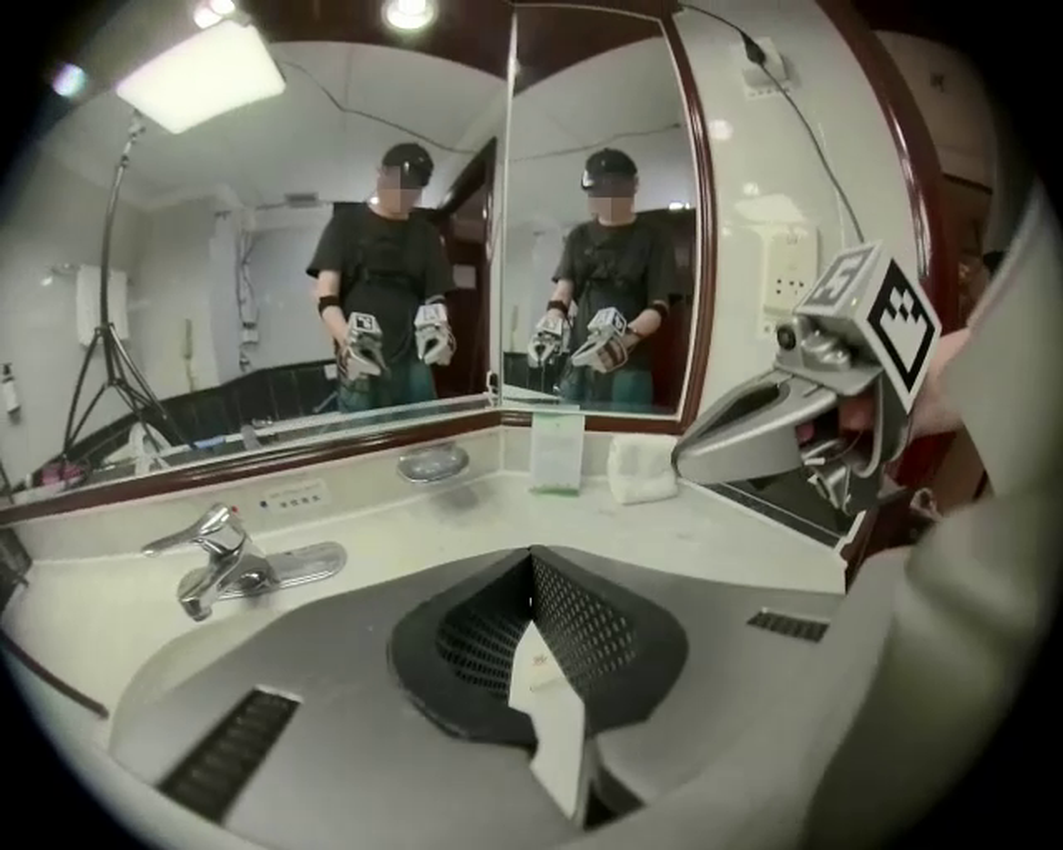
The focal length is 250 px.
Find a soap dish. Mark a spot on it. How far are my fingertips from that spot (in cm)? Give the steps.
Where the fingertips would meet: at (542, 537), depth ≈ 11.0 cm
Soap dish: at (434, 467), depth ≈ 36.2 cm
Ahead = object depth - fingertip depth = 36.2 - 11.0 = 25.2 cm
Right of the fingertips ≈ -14.5 cm
Down from the fingertips ≈ 1.5 cm
Total distance = √(ahead² + right² + down²) = √(25.2² + (-14.5)² + 1.5²) = 29.1 cm
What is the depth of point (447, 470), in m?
0.36
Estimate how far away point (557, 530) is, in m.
0.36
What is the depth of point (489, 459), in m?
0.48
